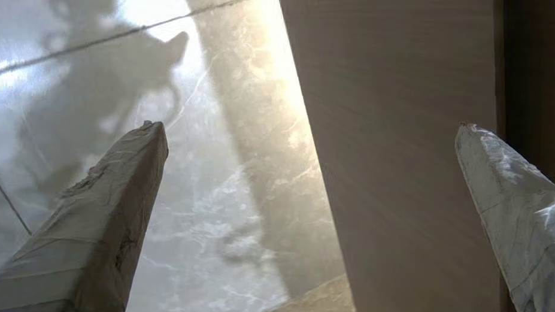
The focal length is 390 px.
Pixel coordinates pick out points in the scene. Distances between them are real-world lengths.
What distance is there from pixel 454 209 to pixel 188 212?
0.49m

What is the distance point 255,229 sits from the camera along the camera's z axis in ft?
2.30

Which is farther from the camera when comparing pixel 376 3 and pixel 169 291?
pixel 169 291

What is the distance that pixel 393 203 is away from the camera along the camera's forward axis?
0.995ft

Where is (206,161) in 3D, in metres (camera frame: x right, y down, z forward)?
(-0.114, 0.010, 0.626)

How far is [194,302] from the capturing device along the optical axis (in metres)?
0.71

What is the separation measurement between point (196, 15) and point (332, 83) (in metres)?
0.31

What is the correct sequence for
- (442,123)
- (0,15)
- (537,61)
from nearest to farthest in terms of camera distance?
(537,61), (442,123), (0,15)

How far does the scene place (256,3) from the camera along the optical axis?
22.48 inches

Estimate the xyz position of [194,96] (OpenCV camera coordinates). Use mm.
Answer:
(-124, -89, 586)

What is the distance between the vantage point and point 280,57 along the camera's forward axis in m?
0.61

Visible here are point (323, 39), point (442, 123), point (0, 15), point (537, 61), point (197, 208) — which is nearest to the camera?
point (537, 61)

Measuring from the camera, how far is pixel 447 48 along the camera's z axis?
0.637 ft

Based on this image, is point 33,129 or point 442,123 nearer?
point 442,123

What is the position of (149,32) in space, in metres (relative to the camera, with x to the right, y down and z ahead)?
(-0.176, -0.171, 0.537)

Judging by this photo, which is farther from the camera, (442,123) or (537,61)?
(442,123)

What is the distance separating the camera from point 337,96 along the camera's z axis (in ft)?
1.08

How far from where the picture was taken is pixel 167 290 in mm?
684

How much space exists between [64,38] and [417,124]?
1.547 ft

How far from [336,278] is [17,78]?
65.6 cm

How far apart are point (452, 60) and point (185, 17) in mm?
439

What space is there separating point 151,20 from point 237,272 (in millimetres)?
456

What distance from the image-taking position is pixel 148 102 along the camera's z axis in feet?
1.86
